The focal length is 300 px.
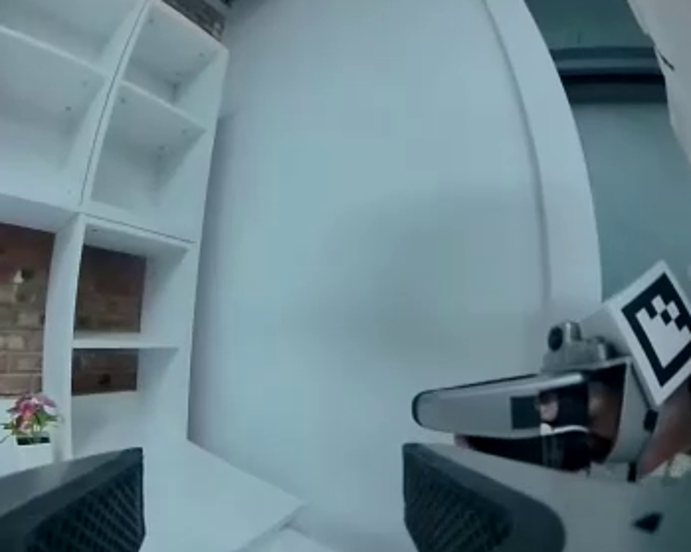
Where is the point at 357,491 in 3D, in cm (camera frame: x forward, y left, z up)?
(59.7, -4.7, -49.3)

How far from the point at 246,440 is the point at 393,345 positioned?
0.519 m

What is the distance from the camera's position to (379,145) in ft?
2.364

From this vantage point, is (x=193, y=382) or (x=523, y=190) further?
(x=193, y=382)

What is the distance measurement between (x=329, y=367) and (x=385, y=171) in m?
0.481

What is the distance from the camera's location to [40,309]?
54.1 cm

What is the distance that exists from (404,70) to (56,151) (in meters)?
0.943

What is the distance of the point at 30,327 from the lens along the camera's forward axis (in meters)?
0.512

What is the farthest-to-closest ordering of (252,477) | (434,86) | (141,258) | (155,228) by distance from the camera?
(141,258), (434,86), (155,228), (252,477)

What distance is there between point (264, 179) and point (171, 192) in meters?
0.285

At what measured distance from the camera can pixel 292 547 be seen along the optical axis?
0.381m

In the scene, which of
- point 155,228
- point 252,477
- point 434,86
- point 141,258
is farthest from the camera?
point 141,258

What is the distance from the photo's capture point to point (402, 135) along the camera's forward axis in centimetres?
69.7

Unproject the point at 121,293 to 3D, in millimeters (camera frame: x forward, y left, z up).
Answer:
(771, 700, -48)

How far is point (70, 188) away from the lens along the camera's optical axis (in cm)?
44.1

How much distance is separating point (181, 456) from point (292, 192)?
2.430 ft

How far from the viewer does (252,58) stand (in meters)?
1.027

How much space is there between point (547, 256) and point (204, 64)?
1078mm

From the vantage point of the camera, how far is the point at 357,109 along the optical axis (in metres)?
0.765

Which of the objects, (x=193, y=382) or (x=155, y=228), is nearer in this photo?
(x=155, y=228)

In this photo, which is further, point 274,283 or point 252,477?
point 274,283

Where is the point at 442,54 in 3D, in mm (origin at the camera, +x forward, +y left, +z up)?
(678, -266, 559)

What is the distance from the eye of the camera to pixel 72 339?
0.406 metres
